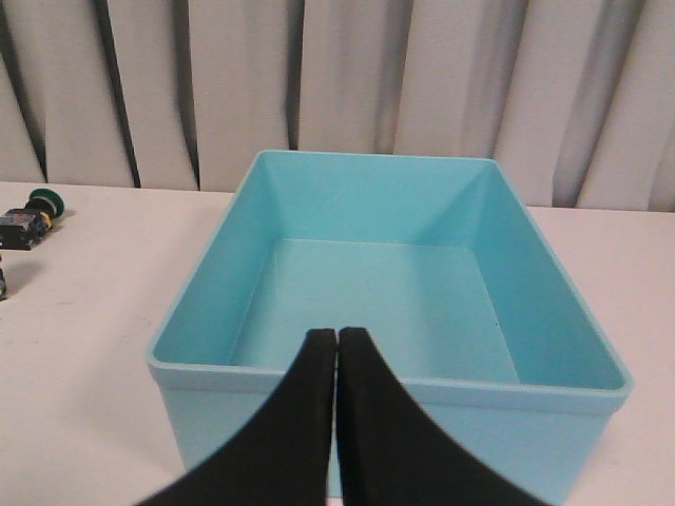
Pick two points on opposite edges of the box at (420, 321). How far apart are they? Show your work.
Actual size ≈ 23.8 cm
Opposite edges: (177, 298), (607, 340)
Size in the image = √((607 − 177)² + (340 − 298)²) = 432 px
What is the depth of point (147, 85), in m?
0.601
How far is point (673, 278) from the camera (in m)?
0.533
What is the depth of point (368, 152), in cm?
65.0
